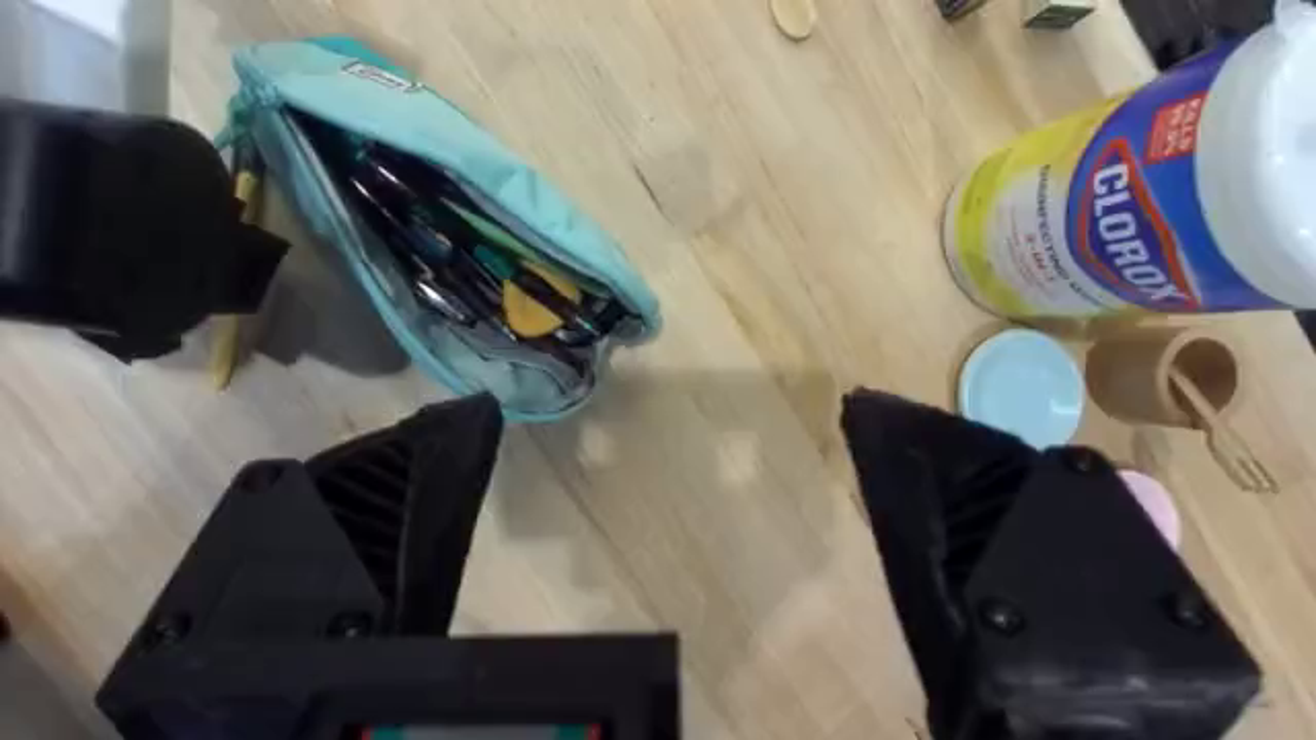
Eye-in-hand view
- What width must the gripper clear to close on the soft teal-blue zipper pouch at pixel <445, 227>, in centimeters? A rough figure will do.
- 9 centimeters
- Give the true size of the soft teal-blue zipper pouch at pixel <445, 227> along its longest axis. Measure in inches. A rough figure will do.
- 9 inches
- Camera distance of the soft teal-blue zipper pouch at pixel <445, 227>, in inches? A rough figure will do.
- 15 inches
